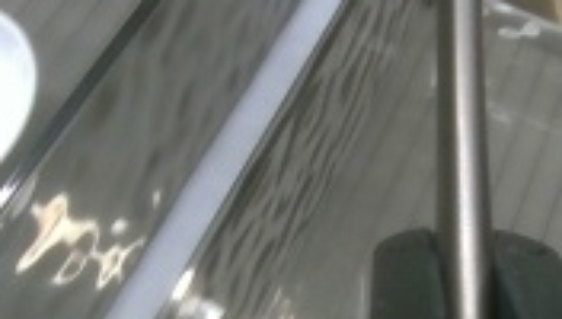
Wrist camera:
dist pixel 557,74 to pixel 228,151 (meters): 0.120
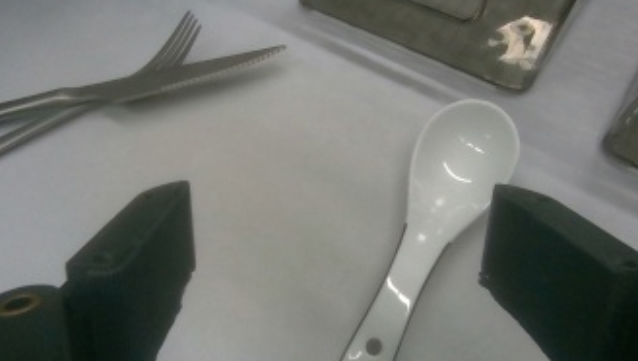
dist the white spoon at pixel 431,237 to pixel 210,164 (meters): 0.111
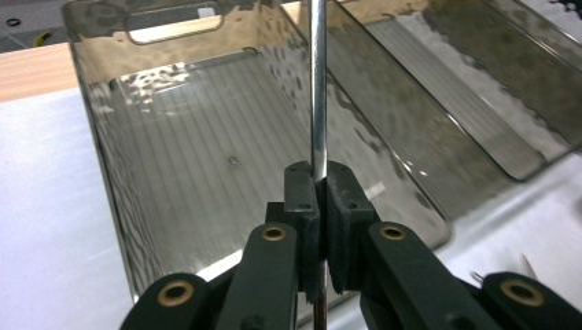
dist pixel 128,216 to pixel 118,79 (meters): 0.175
